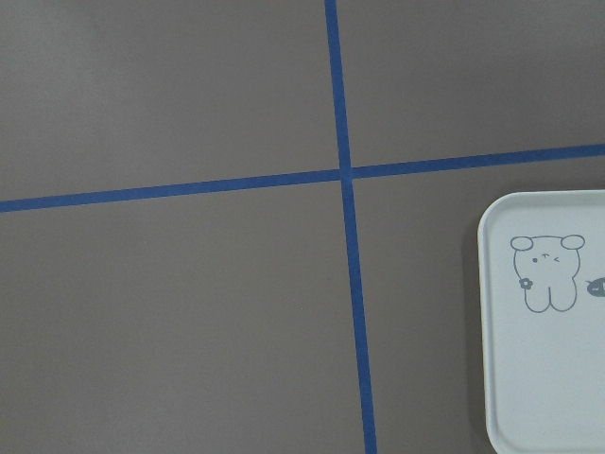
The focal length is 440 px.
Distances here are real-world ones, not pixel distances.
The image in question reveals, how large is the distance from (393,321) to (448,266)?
0.065m

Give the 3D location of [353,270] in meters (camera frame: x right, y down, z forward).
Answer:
(0.043, 0.035, 0.375)

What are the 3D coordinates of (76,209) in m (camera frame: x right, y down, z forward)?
(-0.203, -0.018, 0.394)

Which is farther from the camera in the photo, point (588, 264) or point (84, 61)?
point (84, 61)

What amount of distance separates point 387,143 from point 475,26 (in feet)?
0.418

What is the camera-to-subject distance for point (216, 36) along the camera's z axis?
0.394 m

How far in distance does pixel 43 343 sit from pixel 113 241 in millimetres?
110

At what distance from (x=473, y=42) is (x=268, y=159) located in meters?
0.204

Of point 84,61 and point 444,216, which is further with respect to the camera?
point 84,61

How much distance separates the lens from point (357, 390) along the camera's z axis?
37.0 cm

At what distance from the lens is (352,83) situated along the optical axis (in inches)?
15.12

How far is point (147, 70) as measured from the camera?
0.396 metres

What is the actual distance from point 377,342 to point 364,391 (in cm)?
4.2

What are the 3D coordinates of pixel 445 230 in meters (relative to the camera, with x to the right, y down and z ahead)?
(0.121, 0.001, 0.372)

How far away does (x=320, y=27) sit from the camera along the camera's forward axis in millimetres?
388

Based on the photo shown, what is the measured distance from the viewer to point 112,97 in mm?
397

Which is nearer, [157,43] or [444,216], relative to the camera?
[444,216]

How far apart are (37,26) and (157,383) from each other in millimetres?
345

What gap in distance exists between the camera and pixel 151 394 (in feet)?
1.249

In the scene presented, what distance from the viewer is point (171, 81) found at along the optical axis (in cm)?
39.4

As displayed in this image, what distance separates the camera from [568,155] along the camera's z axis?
1.211 feet
